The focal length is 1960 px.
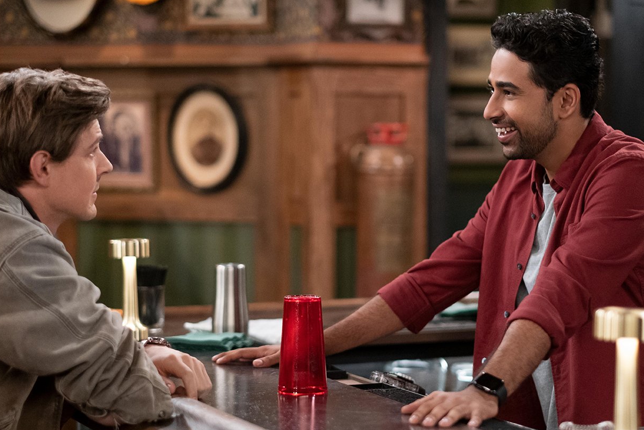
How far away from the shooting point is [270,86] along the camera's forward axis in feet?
43.3

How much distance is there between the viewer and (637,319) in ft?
9.36

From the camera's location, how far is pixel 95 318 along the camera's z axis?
346 centimetres

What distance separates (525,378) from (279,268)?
9.33 metres

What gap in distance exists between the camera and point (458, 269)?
5154 millimetres

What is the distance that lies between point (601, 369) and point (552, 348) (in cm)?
44

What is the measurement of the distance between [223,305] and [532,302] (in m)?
1.59

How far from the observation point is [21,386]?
11.7 ft

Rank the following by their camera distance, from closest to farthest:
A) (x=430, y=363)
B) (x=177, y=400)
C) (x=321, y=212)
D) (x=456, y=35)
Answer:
(x=177, y=400) < (x=430, y=363) < (x=321, y=212) < (x=456, y=35)

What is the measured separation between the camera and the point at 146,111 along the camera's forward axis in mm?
13590

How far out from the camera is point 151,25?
13389 millimetres

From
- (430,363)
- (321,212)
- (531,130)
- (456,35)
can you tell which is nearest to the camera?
(531,130)

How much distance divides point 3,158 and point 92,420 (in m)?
0.60

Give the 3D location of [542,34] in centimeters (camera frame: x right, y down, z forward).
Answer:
(51, -42, 453)

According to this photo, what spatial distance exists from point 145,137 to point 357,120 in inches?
65.5

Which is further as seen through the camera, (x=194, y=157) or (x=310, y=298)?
(x=194, y=157)

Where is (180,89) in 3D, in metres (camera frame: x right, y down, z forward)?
(-0.97, -0.86, 13.49)

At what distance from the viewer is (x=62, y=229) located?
1361 centimetres

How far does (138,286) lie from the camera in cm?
554

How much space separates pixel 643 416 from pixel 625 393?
140cm

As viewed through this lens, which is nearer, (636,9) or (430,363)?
(430,363)

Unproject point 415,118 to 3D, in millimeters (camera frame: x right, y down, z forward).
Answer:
(624, -638, 13033)

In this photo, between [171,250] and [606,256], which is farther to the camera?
[171,250]
